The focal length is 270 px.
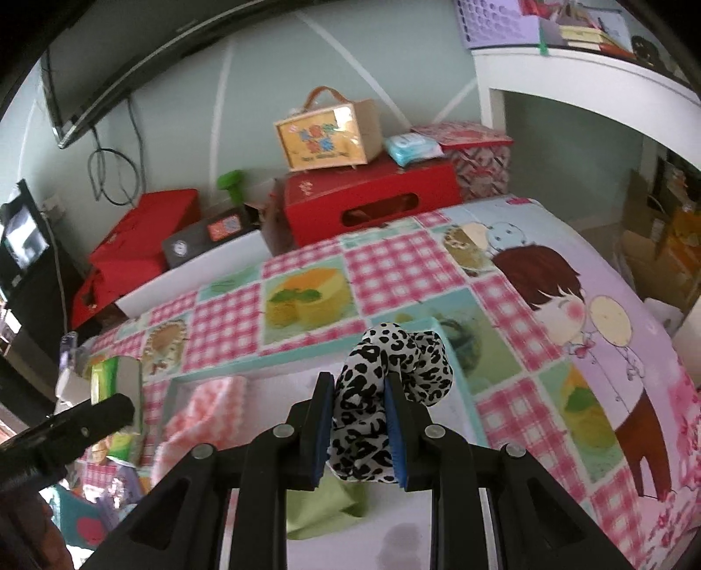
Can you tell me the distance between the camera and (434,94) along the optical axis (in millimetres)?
523

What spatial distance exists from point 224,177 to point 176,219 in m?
0.170

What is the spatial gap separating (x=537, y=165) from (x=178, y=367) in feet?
3.598

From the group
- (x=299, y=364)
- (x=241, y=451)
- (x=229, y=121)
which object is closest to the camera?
(x=241, y=451)

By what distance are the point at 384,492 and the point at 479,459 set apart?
130 millimetres

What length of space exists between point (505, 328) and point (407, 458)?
209 mm

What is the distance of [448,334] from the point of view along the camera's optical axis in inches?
9.66

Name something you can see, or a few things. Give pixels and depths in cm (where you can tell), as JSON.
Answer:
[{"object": "black-and-white scrunchie", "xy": [390, 368], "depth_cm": 12.7}, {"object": "pink knitted cloth", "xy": [202, 412]}, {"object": "green cloth", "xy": [324, 509], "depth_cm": 13.4}]

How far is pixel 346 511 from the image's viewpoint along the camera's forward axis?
0.467ft

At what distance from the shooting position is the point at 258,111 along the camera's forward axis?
0.497 metres

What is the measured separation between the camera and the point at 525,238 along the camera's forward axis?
297 millimetres

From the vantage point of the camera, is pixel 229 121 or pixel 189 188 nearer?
pixel 229 121

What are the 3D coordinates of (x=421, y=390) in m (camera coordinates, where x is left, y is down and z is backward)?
(-0.036, 0.044, -0.139)

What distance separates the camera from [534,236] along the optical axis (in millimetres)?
297

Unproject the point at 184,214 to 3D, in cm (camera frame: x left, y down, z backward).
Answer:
(38.9, -21.6, -49.7)

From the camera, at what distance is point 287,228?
54.9 cm

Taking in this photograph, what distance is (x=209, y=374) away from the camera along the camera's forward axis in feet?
0.811

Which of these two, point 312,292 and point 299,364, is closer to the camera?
point 299,364
